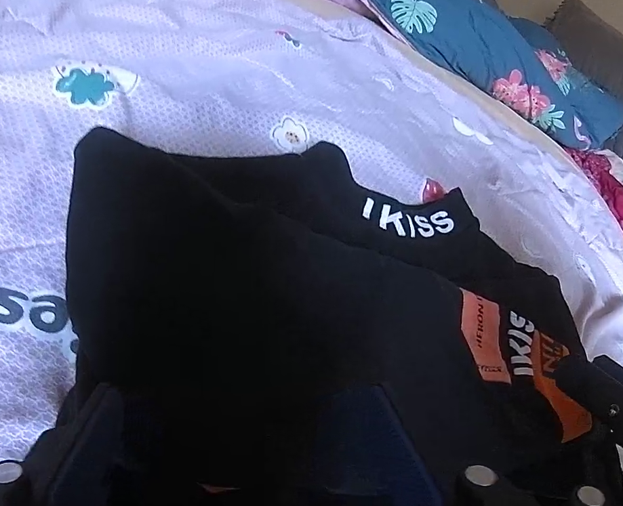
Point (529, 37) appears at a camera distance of 129cm.
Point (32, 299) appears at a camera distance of 14cm.
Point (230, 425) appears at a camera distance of 14cm.
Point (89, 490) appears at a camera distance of 7cm.
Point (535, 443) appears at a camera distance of 22cm.
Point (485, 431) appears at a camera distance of 21cm.
